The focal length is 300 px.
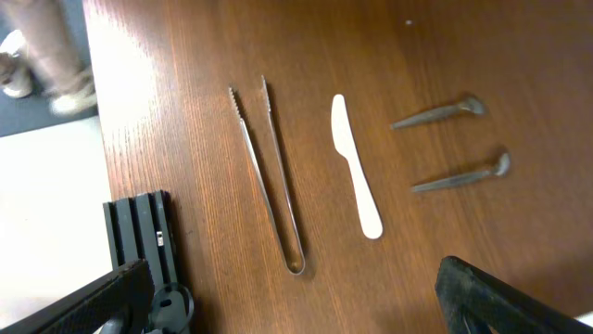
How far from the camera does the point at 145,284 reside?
3.62 inches

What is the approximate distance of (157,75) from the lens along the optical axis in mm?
358

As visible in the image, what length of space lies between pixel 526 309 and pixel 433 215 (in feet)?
1.016

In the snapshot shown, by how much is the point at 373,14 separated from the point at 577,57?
286mm

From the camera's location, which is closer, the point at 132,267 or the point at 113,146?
the point at 132,267

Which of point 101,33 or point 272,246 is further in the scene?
point 101,33

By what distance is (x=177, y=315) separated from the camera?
11.11 inches

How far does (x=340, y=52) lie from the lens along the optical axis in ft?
1.252

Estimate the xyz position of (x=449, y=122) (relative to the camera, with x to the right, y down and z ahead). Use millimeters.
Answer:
(190, -56, 373)

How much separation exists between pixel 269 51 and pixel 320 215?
211 mm

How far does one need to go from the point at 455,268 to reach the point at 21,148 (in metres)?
1.147

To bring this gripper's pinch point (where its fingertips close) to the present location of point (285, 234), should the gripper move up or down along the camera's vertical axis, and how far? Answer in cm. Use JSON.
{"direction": "down", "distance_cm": 4.0}

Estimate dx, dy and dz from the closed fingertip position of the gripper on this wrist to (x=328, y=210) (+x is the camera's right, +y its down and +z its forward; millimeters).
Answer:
(36, 14, 247)

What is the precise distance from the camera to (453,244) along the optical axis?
1.132 feet

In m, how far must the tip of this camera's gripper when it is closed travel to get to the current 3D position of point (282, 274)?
0.244

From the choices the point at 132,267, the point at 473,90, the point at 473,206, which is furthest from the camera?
the point at 473,90

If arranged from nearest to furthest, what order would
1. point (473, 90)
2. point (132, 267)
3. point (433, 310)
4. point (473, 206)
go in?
point (132, 267)
point (433, 310)
point (473, 206)
point (473, 90)

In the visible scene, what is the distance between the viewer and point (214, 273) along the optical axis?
12.62 inches

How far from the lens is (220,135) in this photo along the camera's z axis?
0.349 m

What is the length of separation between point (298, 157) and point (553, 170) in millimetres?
320

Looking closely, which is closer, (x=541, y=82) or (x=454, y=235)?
(x=454, y=235)

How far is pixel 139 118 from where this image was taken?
0.347 m

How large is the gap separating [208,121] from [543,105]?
1.401 feet

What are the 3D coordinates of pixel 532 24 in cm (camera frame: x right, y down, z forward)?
(32.4, -19.7, 41.1)

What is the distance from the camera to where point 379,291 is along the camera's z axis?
32.9 cm

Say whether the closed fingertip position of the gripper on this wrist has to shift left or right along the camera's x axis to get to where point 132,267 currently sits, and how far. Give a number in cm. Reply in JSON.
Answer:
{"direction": "left", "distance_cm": 4.6}

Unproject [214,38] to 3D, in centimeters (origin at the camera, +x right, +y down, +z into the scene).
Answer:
(-10.3, -16.0, 37.3)
